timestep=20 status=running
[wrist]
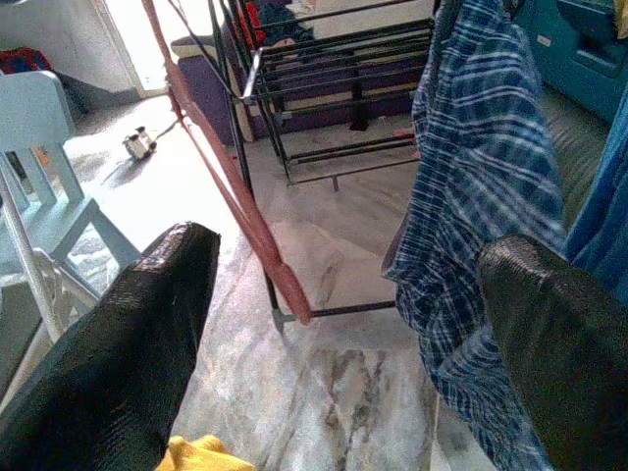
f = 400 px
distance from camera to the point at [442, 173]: 0.311m
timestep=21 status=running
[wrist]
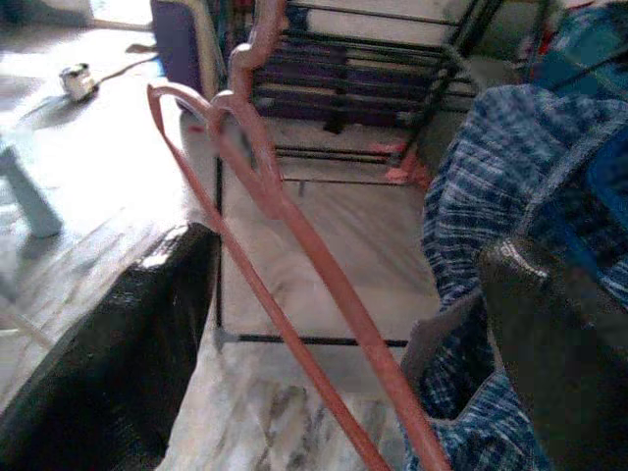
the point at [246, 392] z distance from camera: 0.855m
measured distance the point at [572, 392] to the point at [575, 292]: 0.017m
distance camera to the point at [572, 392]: 0.069m
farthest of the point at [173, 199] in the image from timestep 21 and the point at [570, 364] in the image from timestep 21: the point at [173, 199] in the image from timestep 21
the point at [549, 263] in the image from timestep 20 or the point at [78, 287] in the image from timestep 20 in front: the point at [549, 263] in the image from timestep 20
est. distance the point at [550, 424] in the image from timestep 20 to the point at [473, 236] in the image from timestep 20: 0.231m
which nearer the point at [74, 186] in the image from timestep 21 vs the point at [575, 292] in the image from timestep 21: the point at [575, 292] in the image from timestep 21
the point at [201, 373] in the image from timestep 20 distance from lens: 0.973m
